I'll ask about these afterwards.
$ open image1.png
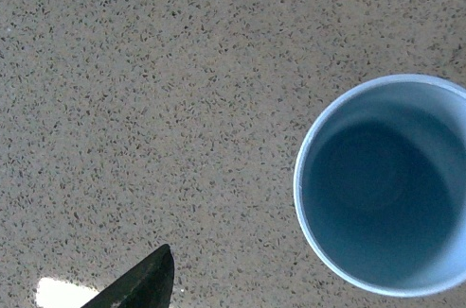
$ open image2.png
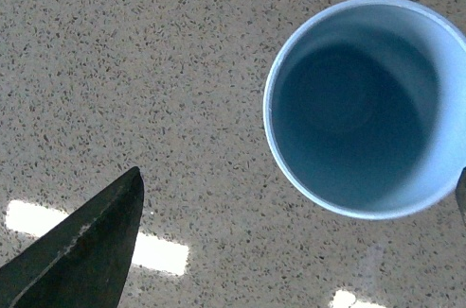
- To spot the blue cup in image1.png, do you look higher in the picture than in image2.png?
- no
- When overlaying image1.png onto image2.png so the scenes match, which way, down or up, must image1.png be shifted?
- up
